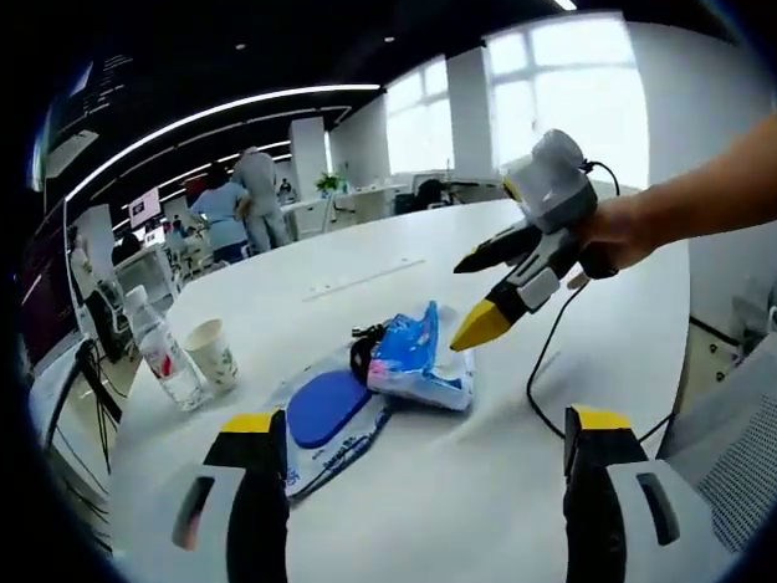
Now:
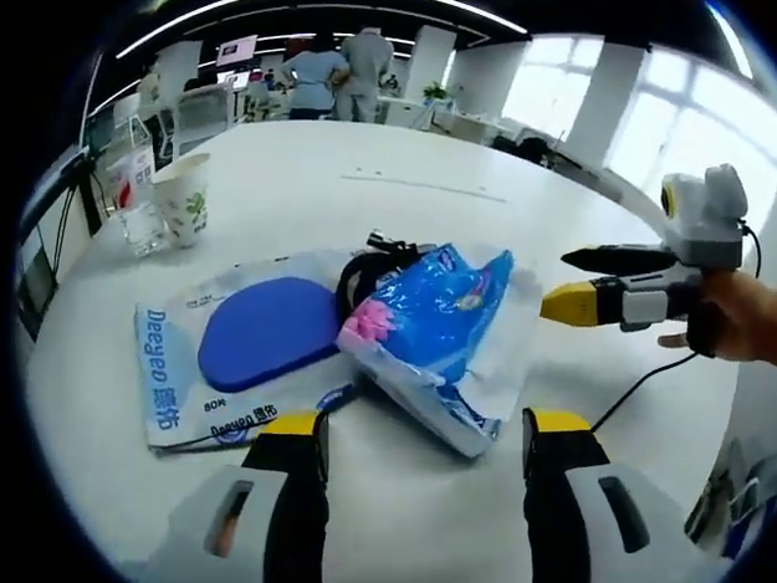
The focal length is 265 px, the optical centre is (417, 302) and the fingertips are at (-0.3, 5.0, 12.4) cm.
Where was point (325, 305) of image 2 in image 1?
[349, 377]
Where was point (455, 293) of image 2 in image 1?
[414, 338]
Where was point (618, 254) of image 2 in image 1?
[494, 246]
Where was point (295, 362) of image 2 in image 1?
[351, 410]
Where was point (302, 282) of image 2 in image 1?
[329, 373]
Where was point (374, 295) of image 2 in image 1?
[373, 358]
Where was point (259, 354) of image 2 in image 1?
[330, 417]
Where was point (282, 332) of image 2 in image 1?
[335, 401]
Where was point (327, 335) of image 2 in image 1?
[360, 389]
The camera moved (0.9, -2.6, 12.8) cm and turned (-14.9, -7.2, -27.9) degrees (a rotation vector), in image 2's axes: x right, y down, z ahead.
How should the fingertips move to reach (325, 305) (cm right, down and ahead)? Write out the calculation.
In image 1: (349, 377)
Lens distortion: too large to triangulate
Estimated depth ≈ 17.2 cm
Right of the camera ≈ -6.3 cm
Down from the camera ≈ 0.2 cm
Offset = (right, down, depth) - fingertips = (-6.3, 0.2, 17.2) - (-0.3, 5.0, 12.4) = (-6.0, -4.8, 4.8) cm
Is that point where the fingertips would close? no
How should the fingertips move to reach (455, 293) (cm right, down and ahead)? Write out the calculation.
In image 1: (414, 338)
Lens distortion: small
With the camera's turn undone = (414, 338) rotated by (14.9, 7.2, 27.9) degrees = (446, 274)
Shift in y = 274 - 293 = -19 px
Pixels from centre = 274 - 302 = -28 px
Depth = (focal length · move down - pixels from centre · move ahead) / shift = (265 · (-2.6) - (-28) · 12.8) / (-19) = (-689 - (-358.4)) / (-19) = -330.6 / (-19) = 17.4 cm
Right of the camera = (x - centre x) · depth / focal length = (455 - 417) · 17.4 / 265 = 2.5 cm
Down from the camera = (y - centre y) · depth / focal length = (293 - 302) · 17.4 / 265 = -0.6 cm
Offset = (right, down, depth) - fingertips = (2.5, -0.6, 17.4) - (-0.3, 5.0, 12.4) = (2.8, -5.6, 5.0) cm
Is that point where the fingertips would close? no
